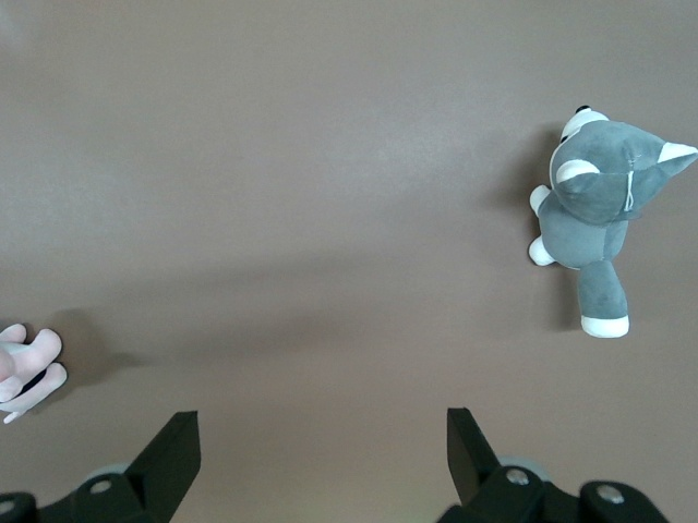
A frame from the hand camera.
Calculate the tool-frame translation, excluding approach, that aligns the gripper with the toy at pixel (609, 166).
In the gripper's frame, pointing the fingers straight at the toy at pixel (609, 166) calls for a shift of 280 millimetres right and 128 millimetres up.
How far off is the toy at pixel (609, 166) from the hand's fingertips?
Distance from the claw tips to the toy at pixel (609, 166) is estimated at 419 millimetres.
